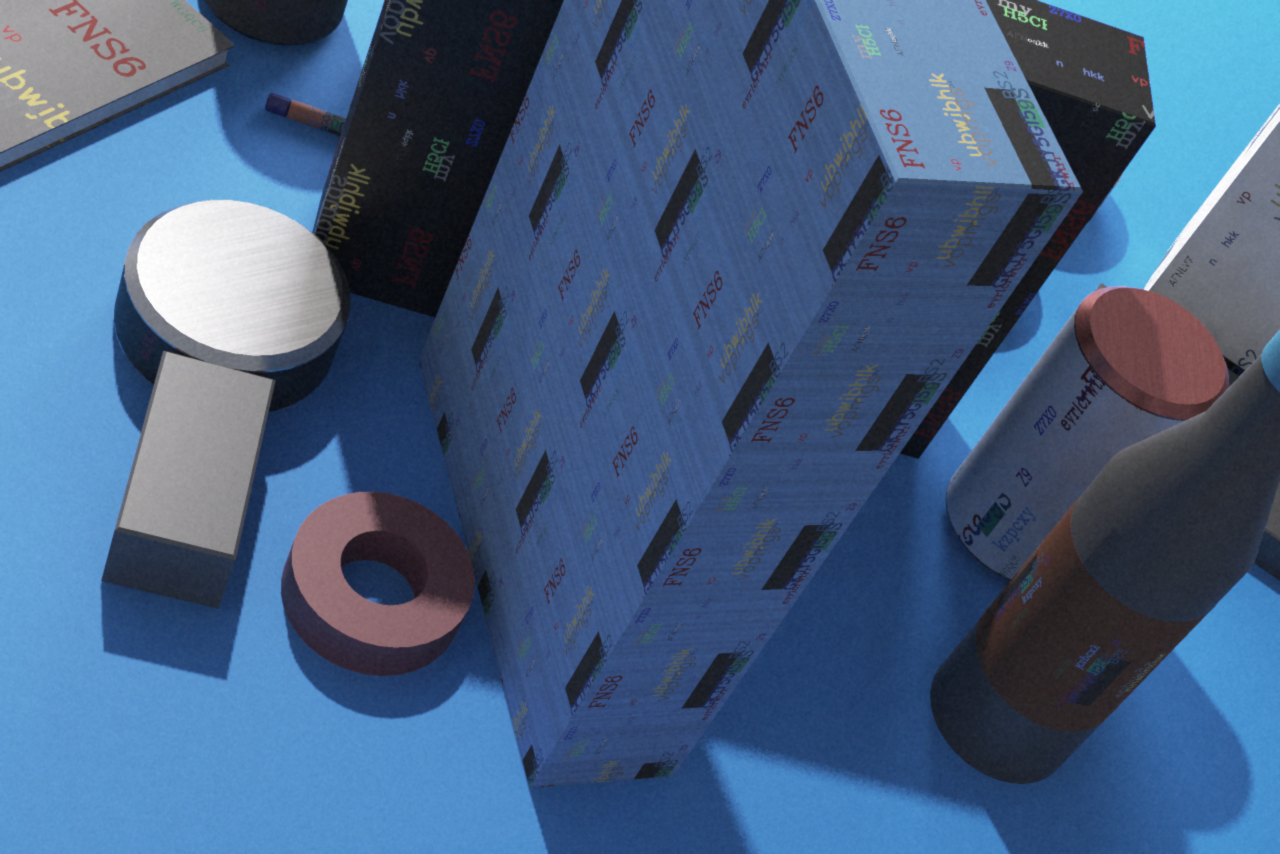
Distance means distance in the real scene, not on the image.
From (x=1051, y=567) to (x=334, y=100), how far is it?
379 millimetres

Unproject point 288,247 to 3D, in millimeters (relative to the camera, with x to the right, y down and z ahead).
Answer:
(-134, -69, 810)

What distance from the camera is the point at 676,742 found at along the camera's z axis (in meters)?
0.739

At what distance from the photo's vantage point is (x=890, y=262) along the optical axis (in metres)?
0.543

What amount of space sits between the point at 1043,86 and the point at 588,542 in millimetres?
233

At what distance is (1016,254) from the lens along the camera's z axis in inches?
21.86

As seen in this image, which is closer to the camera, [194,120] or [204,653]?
[204,653]

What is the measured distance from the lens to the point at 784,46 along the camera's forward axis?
0.568m

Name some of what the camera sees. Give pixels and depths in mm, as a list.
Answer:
- block (190, 481): 730 mm

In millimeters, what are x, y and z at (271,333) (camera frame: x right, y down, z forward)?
(-136, -34, 781)

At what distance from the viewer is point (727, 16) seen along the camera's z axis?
1.962ft

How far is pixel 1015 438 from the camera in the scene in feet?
2.754

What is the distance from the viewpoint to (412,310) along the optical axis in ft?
2.816

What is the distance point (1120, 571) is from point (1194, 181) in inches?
17.23

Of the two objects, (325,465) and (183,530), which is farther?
(325,465)

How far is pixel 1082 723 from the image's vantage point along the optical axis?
0.781 metres

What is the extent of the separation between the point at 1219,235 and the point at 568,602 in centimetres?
40.6

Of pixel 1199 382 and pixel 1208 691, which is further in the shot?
pixel 1208 691
